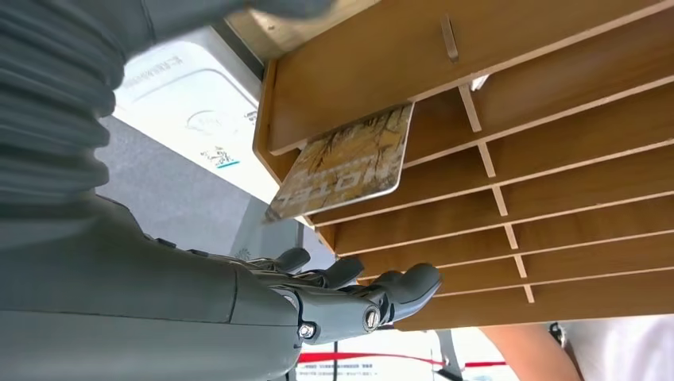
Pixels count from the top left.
pixel (652, 305) camera distance (mm): 187
camera range to pixel (524, 234) (mm): 185
pixel (322, 87) camera depth (mm): 175
camera-to-pixel (311, 134) distance (mm): 163
spatial distance pixel (652, 305) to pixel (524, 234) (mm): 82
line length pixel (282, 29) to pixel (319, 69) (mm): 36
distance pixel (311, 134) to pixel (307, 26) (mm): 72
depth of pixel (282, 29) (mm): 193
